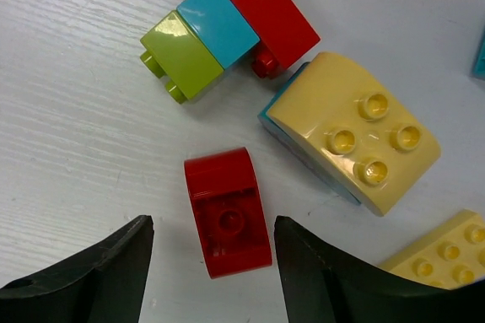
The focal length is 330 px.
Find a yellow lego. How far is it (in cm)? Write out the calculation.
Position in the image: (337, 112)
Edges: (298, 76), (413, 184)
Span in the image = √((413 - 298)² + (184 - 76)²) = 158 px
True span ≈ 5.9 cm
Distance from the camera = focal length · true span / span in the image = 330 · 5.9 / 158 = 12.3 cm
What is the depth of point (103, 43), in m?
0.161
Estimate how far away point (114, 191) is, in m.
0.171
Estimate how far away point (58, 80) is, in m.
0.163
